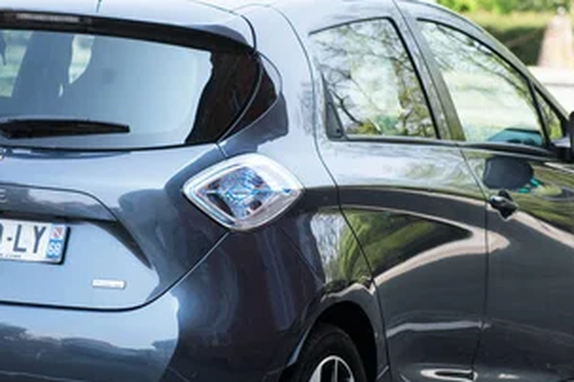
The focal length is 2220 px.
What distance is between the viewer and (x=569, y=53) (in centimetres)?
5132

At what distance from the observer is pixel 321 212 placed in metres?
5.99

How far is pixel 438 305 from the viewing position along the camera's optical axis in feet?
21.9

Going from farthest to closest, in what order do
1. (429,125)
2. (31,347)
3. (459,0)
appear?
(459,0), (429,125), (31,347)

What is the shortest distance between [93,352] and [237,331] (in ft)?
1.23

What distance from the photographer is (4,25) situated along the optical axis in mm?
6210

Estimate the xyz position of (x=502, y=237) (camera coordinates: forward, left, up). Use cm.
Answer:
(703, -68, -15)

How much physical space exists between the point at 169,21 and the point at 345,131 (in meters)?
0.62

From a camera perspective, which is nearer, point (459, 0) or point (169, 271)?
point (169, 271)

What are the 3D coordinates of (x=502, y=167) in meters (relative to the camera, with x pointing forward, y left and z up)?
(7.13, -0.69, 0.08)

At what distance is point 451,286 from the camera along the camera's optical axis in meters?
6.73

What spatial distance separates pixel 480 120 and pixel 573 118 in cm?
46

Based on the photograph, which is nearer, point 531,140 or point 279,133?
point 279,133

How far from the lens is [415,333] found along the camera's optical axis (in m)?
6.54

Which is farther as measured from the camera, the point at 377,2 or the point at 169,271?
the point at 377,2

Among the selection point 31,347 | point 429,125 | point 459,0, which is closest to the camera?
point 31,347

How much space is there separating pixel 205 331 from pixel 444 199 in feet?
4.20

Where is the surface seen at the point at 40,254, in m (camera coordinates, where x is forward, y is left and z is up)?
(5.73, 0.64, -0.16)

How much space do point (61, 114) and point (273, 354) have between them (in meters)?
0.86

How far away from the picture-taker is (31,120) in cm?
595

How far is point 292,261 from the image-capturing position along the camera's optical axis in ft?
19.1

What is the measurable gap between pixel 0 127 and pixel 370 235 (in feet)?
3.54

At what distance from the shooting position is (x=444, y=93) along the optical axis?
696 centimetres
